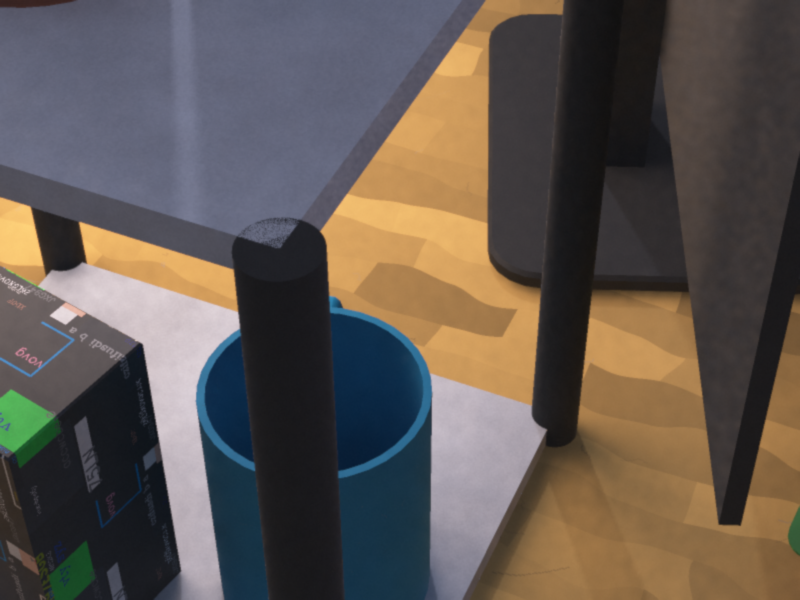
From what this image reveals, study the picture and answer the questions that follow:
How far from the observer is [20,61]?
0.393 m

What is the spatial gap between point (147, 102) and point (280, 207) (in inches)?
2.02

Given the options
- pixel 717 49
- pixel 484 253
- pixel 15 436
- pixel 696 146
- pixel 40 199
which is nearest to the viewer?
pixel 40 199

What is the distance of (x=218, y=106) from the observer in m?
0.379

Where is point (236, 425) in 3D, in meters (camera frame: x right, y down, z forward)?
(-0.062, 0.047, 0.602)

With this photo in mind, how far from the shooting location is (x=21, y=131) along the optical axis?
0.373 metres

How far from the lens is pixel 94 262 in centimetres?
77.7

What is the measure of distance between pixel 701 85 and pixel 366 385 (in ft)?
0.593

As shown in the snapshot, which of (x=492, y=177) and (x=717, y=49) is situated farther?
(x=492, y=177)

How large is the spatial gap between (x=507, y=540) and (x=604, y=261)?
0.167 meters

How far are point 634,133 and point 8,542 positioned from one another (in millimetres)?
392

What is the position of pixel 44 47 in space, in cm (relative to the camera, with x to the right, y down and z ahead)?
(-8.9, -6.3, 39.7)

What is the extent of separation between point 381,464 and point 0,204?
1.161 ft

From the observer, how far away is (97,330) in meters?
0.544

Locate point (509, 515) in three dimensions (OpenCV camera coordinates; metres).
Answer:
(0.045, 0.089, 0.662)

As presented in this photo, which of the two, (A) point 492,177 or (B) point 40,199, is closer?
(B) point 40,199

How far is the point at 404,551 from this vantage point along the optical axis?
1.895 ft

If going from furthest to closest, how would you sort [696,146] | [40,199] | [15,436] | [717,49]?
1. [696,146]
2. [717,49]
3. [15,436]
4. [40,199]

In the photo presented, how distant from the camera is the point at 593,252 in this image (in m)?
0.617

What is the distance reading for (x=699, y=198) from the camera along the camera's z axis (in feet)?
2.081

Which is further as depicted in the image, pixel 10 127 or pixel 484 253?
pixel 484 253

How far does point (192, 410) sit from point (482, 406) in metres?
0.126

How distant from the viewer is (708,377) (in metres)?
0.600
